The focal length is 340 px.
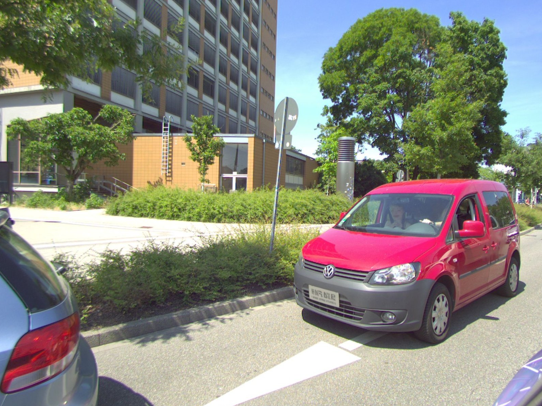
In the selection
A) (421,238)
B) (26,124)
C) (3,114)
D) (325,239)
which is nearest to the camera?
(421,238)

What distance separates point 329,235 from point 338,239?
0.85ft

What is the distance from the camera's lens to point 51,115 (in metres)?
19.8

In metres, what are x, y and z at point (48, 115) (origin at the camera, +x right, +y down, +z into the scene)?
(-13.22, -5.02, 19.65)

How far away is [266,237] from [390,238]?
295cm

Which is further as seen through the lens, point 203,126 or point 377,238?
point 203,126

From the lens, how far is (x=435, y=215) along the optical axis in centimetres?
494

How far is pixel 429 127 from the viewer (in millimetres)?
10807

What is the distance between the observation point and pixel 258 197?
1475 centimetres

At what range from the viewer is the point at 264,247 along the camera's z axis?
5.91 m

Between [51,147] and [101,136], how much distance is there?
3023 millimetres

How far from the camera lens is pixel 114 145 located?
20.9 metres

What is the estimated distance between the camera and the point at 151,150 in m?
24.4

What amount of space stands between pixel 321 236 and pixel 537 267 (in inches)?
243

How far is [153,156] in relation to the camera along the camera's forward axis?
79.9 ft

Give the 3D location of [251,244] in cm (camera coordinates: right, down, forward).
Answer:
(-34, 69, 579)

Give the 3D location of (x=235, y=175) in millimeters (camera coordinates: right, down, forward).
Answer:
(-2429, -1823, 23249)

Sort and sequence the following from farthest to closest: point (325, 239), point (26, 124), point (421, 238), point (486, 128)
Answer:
point (486, 128) → point (26, 124) → point (325, 239) → point (421, 238)

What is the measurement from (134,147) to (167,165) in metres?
3.18

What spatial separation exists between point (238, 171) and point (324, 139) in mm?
7787

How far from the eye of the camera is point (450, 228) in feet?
12.9

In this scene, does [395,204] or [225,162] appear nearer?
[395,204]
